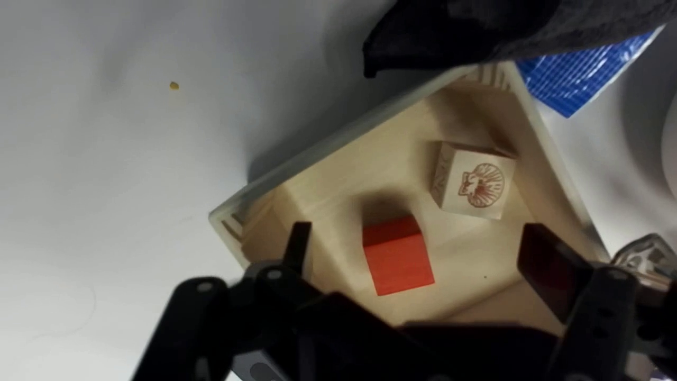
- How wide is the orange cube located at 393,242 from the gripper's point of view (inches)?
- about 1.2 inches
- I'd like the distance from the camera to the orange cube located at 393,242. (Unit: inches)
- about 7.5 inches
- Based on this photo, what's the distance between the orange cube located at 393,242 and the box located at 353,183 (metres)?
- about 0.042 metres
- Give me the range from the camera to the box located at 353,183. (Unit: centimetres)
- about 21.3 centimetres
